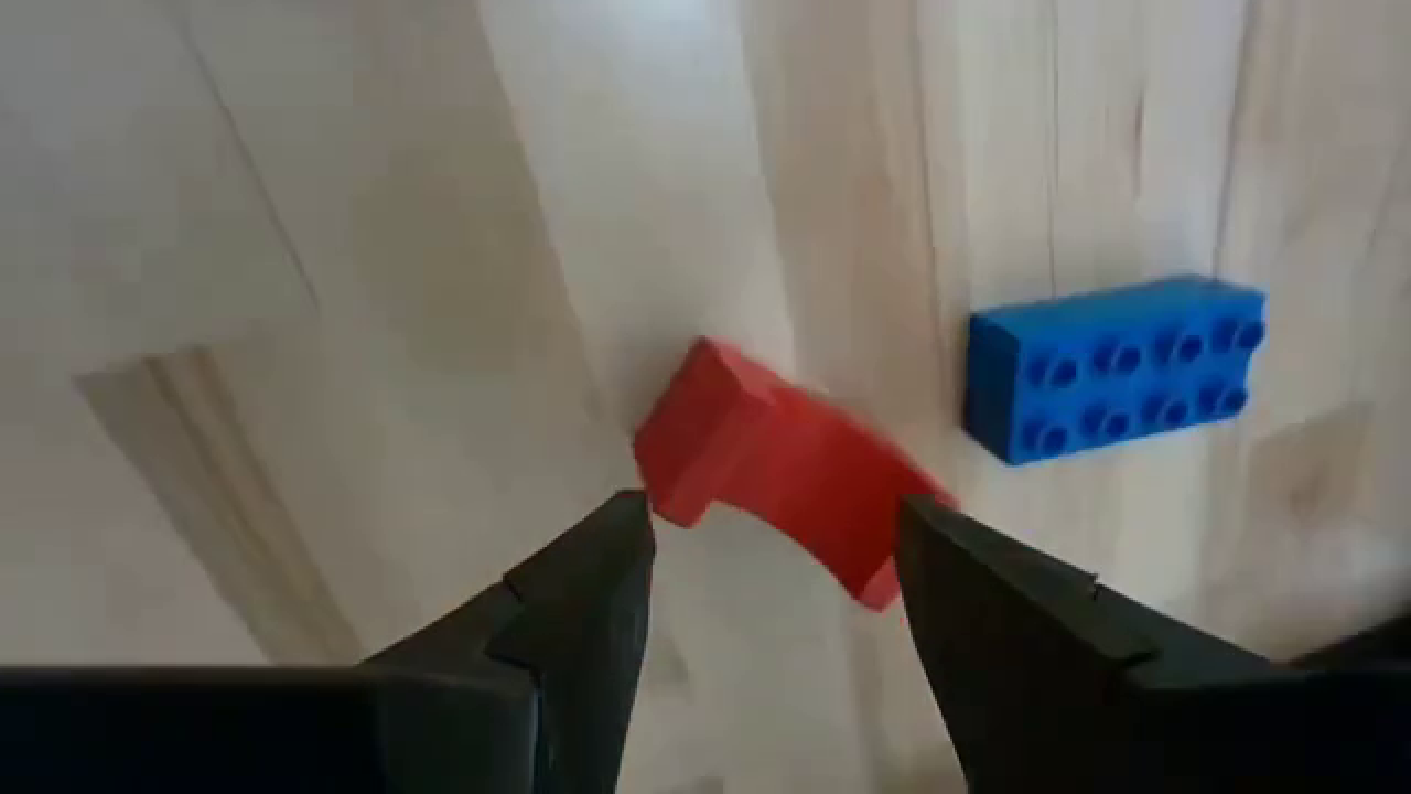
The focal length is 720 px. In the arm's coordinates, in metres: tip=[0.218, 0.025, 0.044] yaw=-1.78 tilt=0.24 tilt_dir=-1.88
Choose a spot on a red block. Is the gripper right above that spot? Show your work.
Red block: at (777, 477)
Going straight down, the gripper lands at: (737, 446)
Error right in the image ≈ 0.008 m
Error up in the image ≈ -0.010 m
Image right, in the arm's axes = (cos(yaw), sin(yaw)) = (cos(-1.78), sin(-1.78)) = (-0.208, -0.978)
Image up, in the arm's axes = (-sin(yaw), cos(yaw)) = (0.978, -0.208)
Move = error right × image right + error up × image up = 0.008 × (-0.208, -0.978) + (-0.010) × (0.978, -0.208) = (-0.011, -0.006) m
Target = tip + move = (0.218, 0.025) + (-0.011, -0.006) = (0.207, 0.019) m
Length of the move = √((-0.011)² + (-0.006)²) = 0.013 m
Lined up (within 0.02 m)? 0.013 < 0.02, so yes
